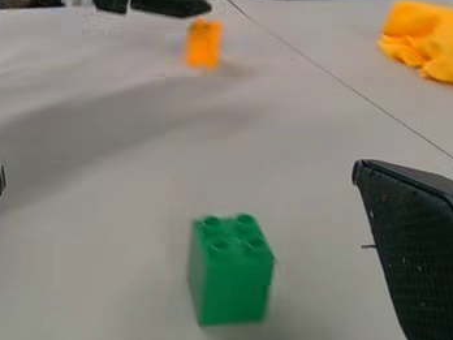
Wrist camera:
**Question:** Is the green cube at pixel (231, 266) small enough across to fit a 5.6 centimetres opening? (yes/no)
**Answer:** yes

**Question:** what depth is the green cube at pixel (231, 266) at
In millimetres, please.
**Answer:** Roughly 222 millimetres from the viewpoint.

